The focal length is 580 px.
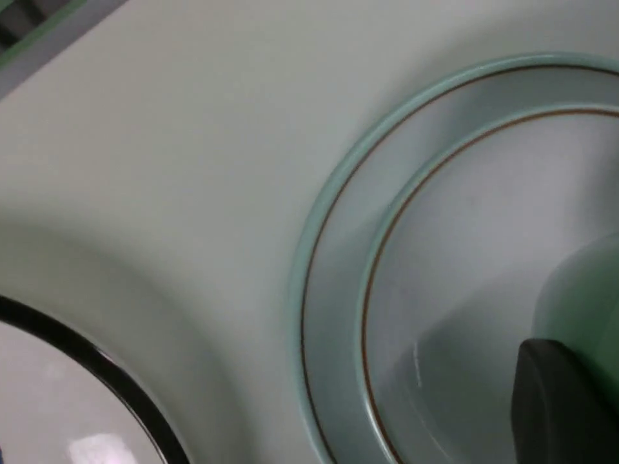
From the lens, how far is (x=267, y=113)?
0.681ft

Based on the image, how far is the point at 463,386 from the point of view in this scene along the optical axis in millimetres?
195

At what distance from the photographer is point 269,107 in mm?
208

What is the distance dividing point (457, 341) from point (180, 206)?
107 millimetres

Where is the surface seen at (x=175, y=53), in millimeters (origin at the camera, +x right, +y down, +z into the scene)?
(-46, -62, 207)

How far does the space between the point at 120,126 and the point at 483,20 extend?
134mm

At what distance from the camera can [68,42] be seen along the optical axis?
0.677ft

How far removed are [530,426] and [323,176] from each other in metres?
0.13

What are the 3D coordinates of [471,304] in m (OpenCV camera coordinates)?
(0.055, 0.025, 0.195)

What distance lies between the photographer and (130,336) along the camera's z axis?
209 mm

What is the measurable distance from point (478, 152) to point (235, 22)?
9.6 cm

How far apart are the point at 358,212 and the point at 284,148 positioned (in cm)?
3.9

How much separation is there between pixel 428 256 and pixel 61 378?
0.13 metres

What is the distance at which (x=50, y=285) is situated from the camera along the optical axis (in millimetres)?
208

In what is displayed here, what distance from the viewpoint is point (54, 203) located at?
0.21 meters

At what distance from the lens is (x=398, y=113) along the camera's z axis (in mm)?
198

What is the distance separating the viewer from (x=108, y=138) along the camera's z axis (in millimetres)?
207

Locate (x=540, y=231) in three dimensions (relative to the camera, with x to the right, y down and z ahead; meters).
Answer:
(0.080, 0.000, 0.197)
